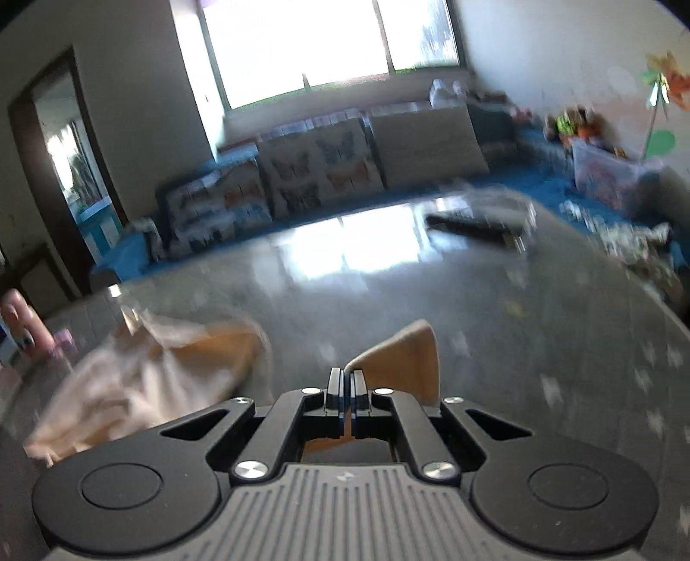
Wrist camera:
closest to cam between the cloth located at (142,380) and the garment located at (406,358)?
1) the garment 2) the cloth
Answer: 1
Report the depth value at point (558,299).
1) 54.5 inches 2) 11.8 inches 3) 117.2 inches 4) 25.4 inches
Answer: 2
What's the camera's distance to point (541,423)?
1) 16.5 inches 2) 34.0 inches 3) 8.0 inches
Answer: 3
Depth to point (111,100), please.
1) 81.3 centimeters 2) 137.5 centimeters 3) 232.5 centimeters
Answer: 2
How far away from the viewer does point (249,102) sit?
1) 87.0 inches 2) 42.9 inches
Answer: 1
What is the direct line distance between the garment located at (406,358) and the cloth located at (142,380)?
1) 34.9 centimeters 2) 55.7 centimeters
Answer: 1
